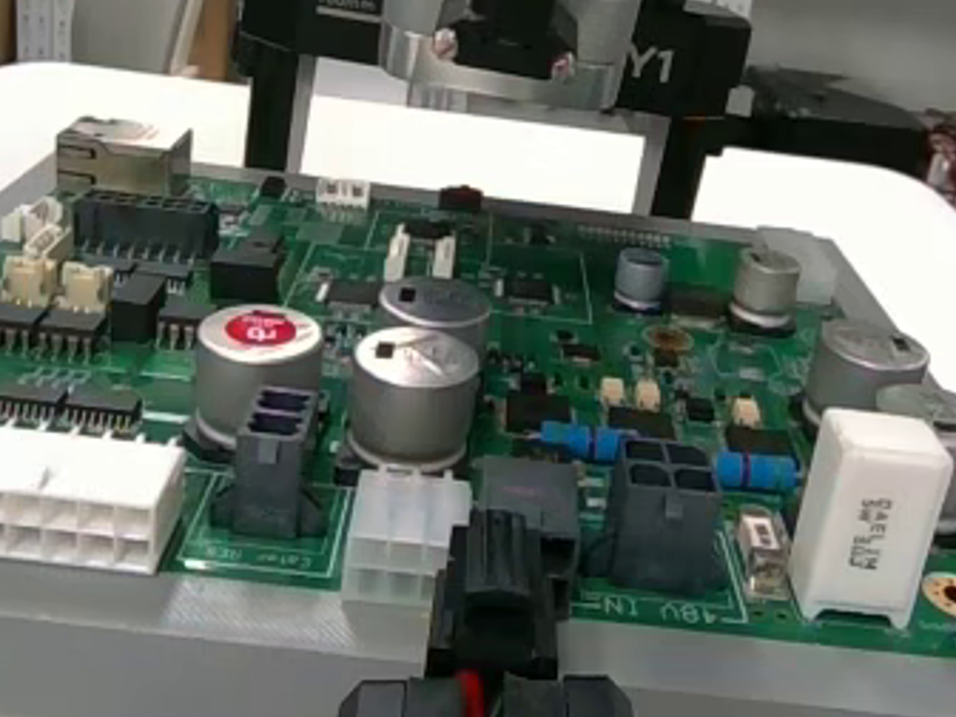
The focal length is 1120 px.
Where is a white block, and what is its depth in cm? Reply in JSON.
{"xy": [874, 513], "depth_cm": 13.7}
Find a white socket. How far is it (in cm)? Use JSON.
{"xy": [408, 530], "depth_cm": 13.5}
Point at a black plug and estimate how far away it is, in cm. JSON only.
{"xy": [502, 596], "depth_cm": 11.4}
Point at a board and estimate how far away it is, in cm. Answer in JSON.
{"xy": [524, 334], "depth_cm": 21.2}
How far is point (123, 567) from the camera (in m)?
0.13
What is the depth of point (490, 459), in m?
0.15
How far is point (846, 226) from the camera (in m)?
0.76
